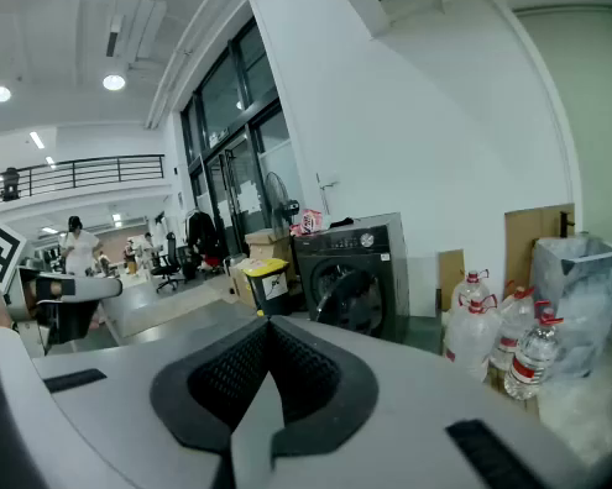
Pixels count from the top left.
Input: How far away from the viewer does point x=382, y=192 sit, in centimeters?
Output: Approximately 153 cm.
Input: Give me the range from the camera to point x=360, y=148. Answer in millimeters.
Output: Approximately 1513 mm.
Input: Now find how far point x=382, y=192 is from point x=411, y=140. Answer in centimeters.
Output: Approximately 48 cm.
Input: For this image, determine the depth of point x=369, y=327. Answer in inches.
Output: Approximately 42 in.
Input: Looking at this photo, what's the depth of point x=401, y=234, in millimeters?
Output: Approximately 1195 mm.
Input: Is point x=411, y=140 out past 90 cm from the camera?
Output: Yes.
